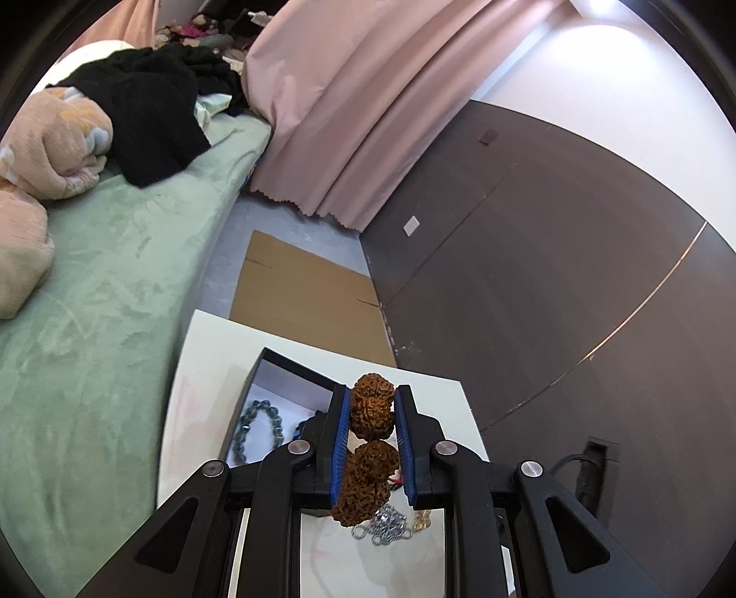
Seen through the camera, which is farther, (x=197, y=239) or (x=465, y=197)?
(x=465, y=197)

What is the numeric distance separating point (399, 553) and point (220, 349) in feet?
0.928

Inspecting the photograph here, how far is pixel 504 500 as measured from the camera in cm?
6.1

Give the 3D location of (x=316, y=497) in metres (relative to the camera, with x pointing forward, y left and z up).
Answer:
(0.062, 0.014, -0.046)

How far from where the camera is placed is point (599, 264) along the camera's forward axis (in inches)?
23.02

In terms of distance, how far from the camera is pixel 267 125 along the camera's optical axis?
3.078 feet

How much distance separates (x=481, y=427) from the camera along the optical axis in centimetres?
77.1

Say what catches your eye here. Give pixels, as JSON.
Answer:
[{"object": "dark green bead bracelet", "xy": [258, 428]}, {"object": "tabletop", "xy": [318, 364]}]

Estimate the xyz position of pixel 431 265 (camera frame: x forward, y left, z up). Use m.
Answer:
(1.175, -0.262, 0.234)

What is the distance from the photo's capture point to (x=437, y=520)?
269 mm

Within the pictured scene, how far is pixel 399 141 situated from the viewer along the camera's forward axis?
1.315 metres

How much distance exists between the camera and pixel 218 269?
3.027ft

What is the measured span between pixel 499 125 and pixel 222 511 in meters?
1.521

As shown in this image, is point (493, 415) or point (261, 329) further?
point (261, 329)

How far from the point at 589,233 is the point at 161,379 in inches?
38.98

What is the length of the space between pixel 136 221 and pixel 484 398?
93.7 cm

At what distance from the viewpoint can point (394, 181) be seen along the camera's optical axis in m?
1.514

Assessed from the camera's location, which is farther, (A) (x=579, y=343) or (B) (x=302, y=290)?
(B) (x=302, y=290)
